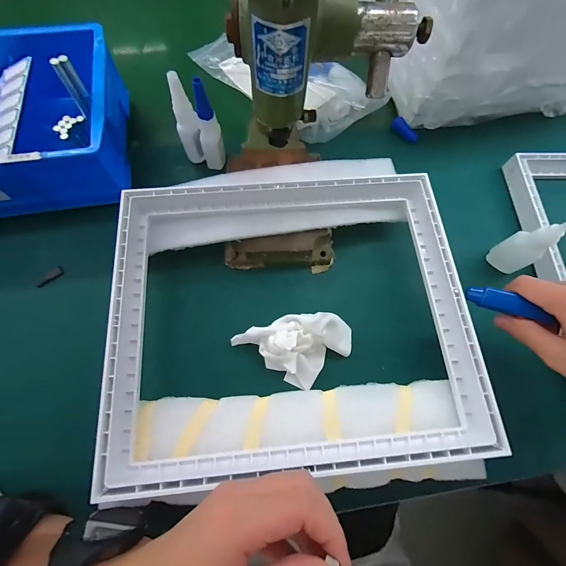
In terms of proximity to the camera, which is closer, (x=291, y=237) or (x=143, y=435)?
(x=143, y=435)

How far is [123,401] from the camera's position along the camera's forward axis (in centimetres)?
25.6

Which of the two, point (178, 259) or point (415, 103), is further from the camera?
point (415, 103)

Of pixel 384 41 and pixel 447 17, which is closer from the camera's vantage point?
pixel 384 41

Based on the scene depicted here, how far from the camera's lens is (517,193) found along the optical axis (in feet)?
1.293

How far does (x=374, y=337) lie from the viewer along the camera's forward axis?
33.8 centimetres

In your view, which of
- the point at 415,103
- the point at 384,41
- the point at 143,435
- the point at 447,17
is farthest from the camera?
the point at 415,103

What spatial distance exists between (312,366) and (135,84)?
0.456 m

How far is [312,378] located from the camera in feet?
1.028

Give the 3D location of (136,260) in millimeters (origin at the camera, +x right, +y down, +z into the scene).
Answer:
(-149, -23, 307)

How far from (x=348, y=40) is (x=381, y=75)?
0.033 meters

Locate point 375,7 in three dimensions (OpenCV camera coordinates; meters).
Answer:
(0.060, -0.178, 0.195)

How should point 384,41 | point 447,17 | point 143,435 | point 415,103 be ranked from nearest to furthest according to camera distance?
point 384,41 < point 143,435 < point 447,17 < point 415,103

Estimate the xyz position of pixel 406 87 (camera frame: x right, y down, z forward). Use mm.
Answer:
(167, -264, 406)

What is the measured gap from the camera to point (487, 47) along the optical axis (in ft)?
1.004

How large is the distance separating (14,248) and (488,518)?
1.230 metres

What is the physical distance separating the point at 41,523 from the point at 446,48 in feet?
1.857

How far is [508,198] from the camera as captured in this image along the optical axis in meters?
0.407

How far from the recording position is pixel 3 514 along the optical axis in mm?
171

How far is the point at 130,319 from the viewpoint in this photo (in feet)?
0.932

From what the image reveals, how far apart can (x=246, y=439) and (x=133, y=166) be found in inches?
13.73

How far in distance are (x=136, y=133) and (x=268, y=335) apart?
0.343 metres

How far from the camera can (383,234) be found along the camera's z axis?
381mm
